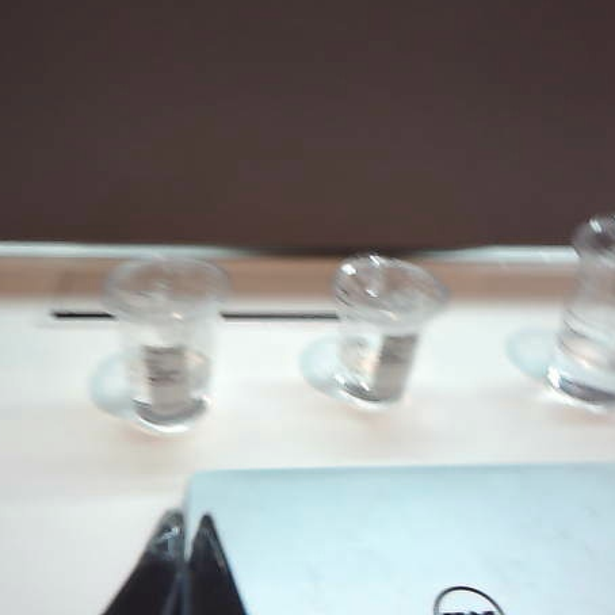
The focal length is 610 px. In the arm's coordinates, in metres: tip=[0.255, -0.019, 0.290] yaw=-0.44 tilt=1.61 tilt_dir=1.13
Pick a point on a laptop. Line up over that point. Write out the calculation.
Laptop: pixel (415, 535)
Going straight down, the gripper lands: below the picture
Offset right in the picture ≈ 0.116 m
Offset up in the picture ≈ 0.215 m
Picture right, in the arm's axes = (cos(yaw), sin(yaw)) = (cos(-0.44), sin(-0.44)) = (0.905, -0.426)
Picture up, in the arm's axes = (-sin(yaw), cos(yaw)) = (0.426, 0.905)
Move = offset right × picture right + offset up × picture up = 0.116 × (0.905, -0.426) + 0.215 × (0.426, 0.905) = (0.197, 0.145) m
Target = tip + move = (0.255, -0.019) + (0.197, 0.145) = (0.452, 0.126) m
Distance to move = √(0.197² + 0.145²) = 0.245 m
Lined up to begin with (within 0.02 m)? 0.245 ≥ 0.02, so no
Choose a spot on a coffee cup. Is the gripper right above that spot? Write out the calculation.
Coffee cup: pixel (386, 328)
Going straight down, the gripper lands: below the picture
Offset right in the picture ≈ 0.112 m
Offset up in the picture ≈ 0.339 m
Picture right, in the arm's axes = (cos(yaw), sin(yaw)) = (cos(-0.44), sin(-0.44)) = (0.905, -0.426)
Picture up, in the arm's axes = (-sin(yaw), cos(yaw)) = (0.426, 0.905)
Move = offset right × picture right + offset up × picture up = 0.112 × (0.905, -0.426) + 0.339 × (0.426, 0.905) = (0.246, 0.259) m
Target = tip + move = (0.255, -0.019) + (0.246, 0.259) = (0.501, 0.240) m
Distance to move = √(0.246² + 0.259²) = 0.357 m
Lined up (within 0.02 m)? 0.357 ≥ 0.02, so no
